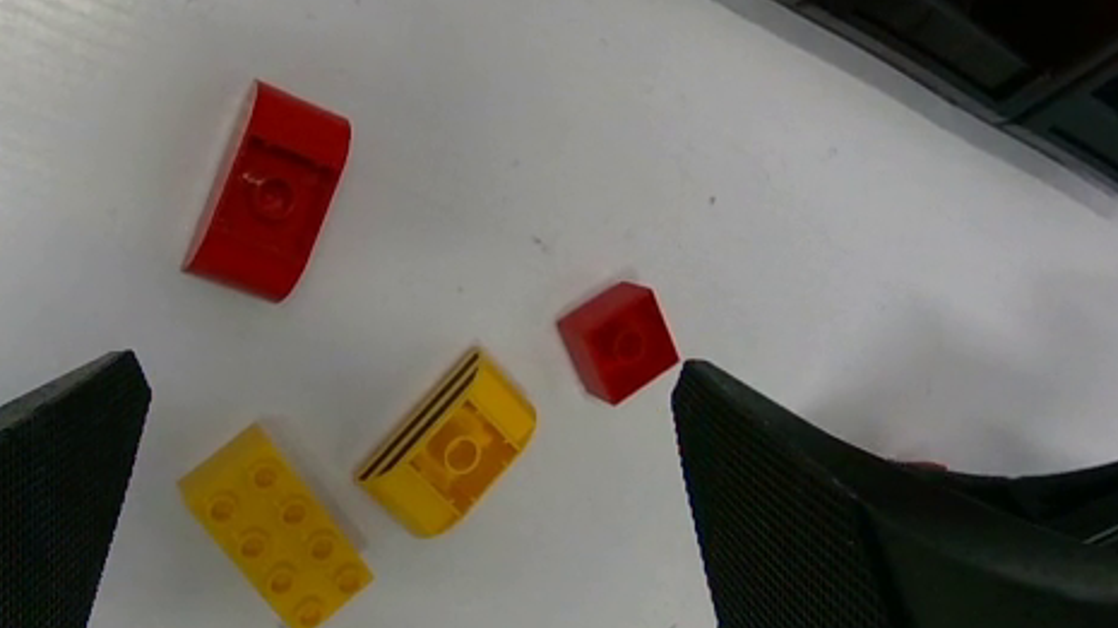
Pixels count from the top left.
If the two vertical halves of the frame changed places, would the red curved lego at x=282, y=172 be found to the left of the centre line?

no

Say someone nudges the red curved lego at x=282, y=172 straight toward the middle of the picture. Would it slide left or right?

right

